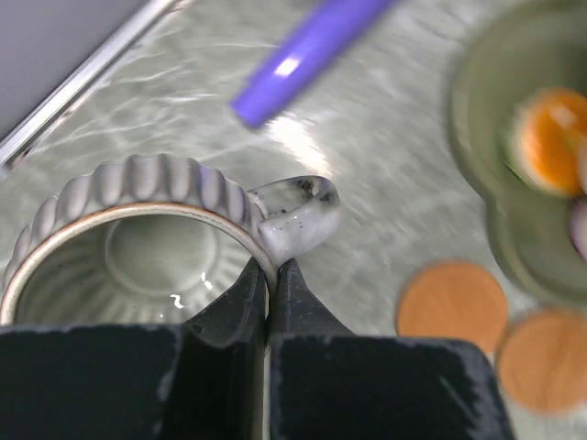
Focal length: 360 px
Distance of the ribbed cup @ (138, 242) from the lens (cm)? I'd estimate 14.8cm.
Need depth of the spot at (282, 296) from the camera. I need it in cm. Its depth is about 9.9cm.
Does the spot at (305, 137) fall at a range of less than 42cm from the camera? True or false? true
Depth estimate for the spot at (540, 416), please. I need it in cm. Roughly 30.1cm.
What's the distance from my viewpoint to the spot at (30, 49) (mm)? That's 252mm.
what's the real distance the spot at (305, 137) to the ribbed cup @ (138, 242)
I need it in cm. Just about 16.2cm.
